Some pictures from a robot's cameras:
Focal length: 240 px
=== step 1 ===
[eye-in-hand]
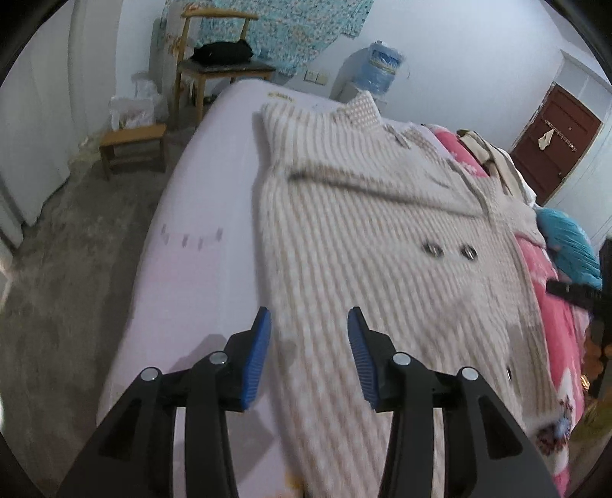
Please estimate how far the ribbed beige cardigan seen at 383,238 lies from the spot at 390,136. 30.1 centimetres
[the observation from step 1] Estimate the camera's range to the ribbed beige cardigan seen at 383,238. 22.4 centimetres
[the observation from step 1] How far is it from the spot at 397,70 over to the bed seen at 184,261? 184.0 centimetres
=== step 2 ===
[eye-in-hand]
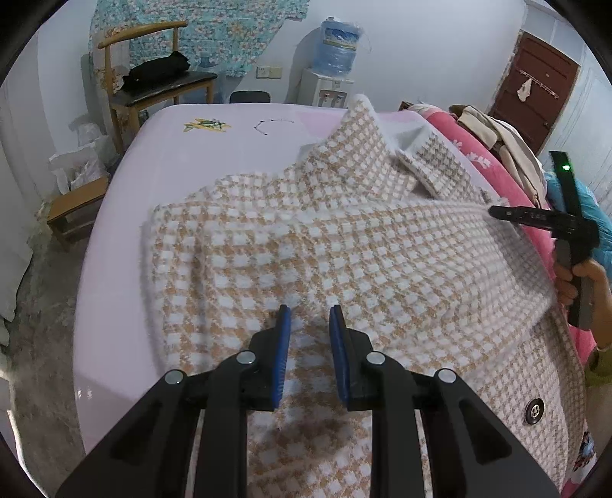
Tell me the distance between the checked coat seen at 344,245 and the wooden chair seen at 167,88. 89.2 centimetres
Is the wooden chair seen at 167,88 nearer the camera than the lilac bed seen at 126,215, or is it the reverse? the lilac bed
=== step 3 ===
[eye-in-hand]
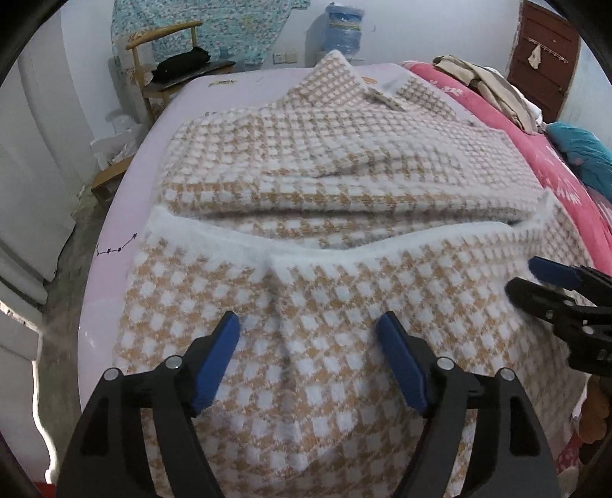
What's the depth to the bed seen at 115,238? 15.8 centimetres
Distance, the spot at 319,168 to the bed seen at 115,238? 18.4 centimetres
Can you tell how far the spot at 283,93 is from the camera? 32.3 centimetres
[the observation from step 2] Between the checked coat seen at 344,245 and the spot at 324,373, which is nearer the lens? the spot at 324,373
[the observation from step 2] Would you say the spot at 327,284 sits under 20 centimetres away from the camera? yes
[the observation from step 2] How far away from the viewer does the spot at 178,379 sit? 6.4 centimetres
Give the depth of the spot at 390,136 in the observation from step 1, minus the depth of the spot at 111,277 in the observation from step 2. 27.2 centimetres
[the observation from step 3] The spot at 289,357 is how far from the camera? 10.0 centimetres
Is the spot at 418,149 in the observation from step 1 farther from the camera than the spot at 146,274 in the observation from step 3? yes
